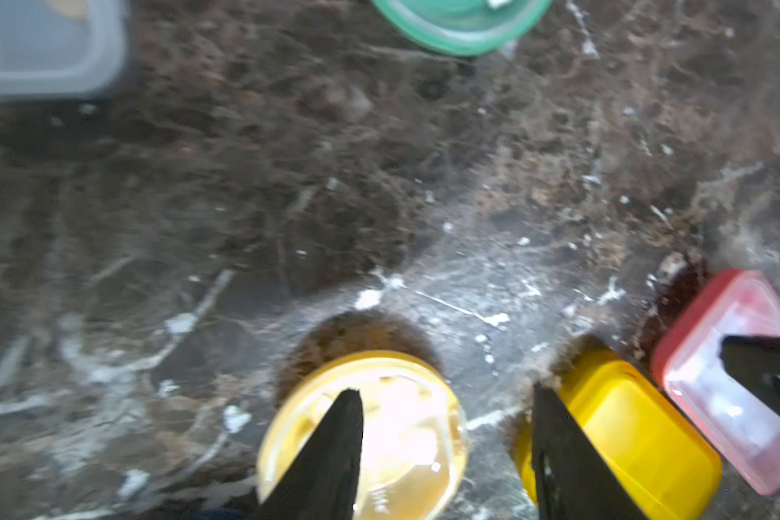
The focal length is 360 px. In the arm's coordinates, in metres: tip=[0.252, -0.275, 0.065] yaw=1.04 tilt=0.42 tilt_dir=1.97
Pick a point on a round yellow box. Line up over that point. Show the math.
Round yellow box: pixel (414, 438)
Spot straight below the gripper: (410, 321)
Gap right in the image ≈ 0.000 m
Gap up in the image ≈ -0.041 m
Image right, in the arm's axes = (cos(yaw), sin(yaw)) = (cos(1.04), sin(1.04)) = (0.506, 0.862)
Image up, in the arm's axes = (-sin(yaw), cos(yaw)) = (-0.862, 0.506)
Move = gap right · image right + gap up · image up = 0.000 · (0.506, 0.862) + (-0.041) · (-0.862, 0.506) = (0.035, -0.021) m
New position = tip + move = (0.252, -0.275) + (0.035, -0.021) = (0.287, -0.296) m
Distance to move = √(0.035² + (-0.021)²) = 0.041 m
Lined up before the move (within 0.02 m)? 0.041 ≥ 0.02, so no
